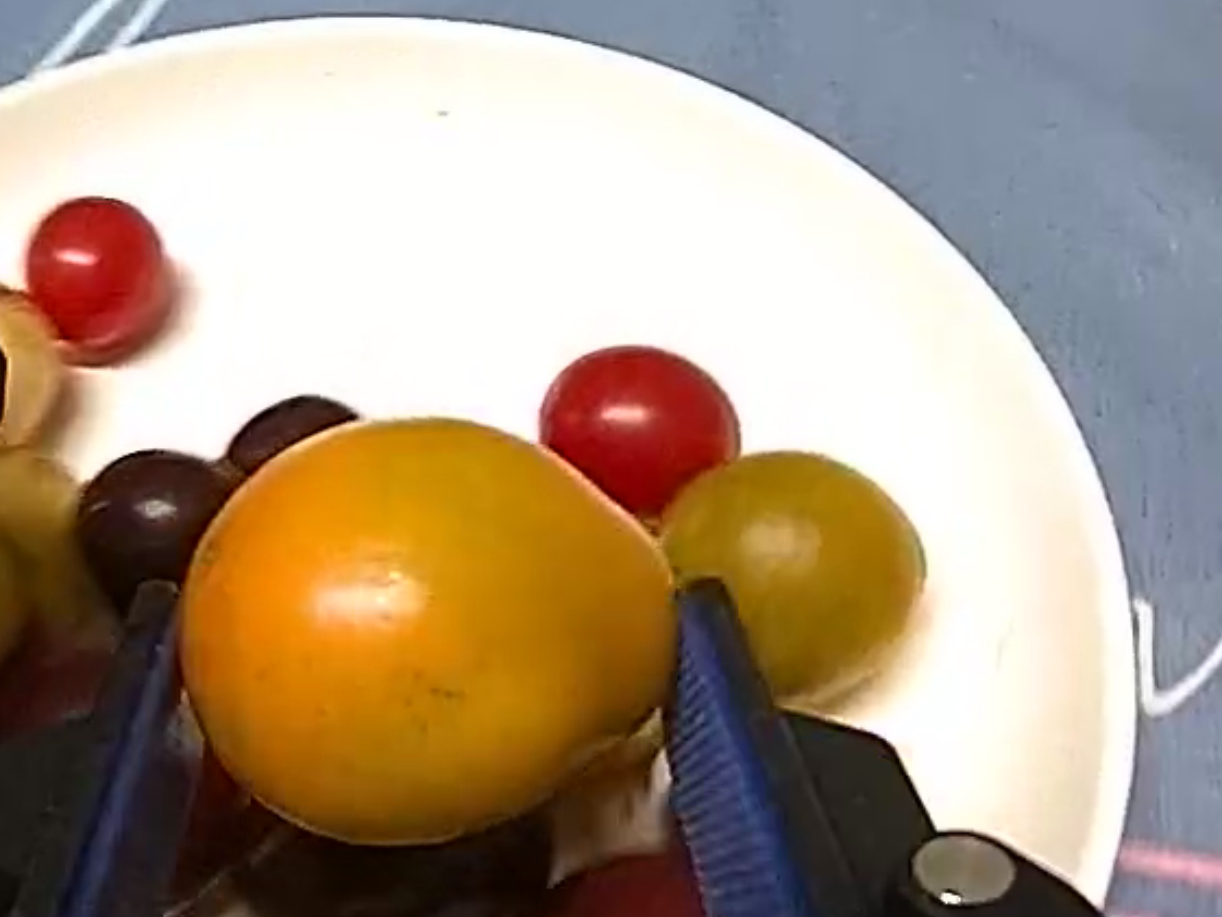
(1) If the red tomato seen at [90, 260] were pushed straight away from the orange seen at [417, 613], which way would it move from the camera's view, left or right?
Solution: left
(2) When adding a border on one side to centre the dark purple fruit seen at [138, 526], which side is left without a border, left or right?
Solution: right
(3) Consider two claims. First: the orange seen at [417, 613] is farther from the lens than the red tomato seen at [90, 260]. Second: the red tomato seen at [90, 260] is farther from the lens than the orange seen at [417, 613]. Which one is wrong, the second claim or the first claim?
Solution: the first claim
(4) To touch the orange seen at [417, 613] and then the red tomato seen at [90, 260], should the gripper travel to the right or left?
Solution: left
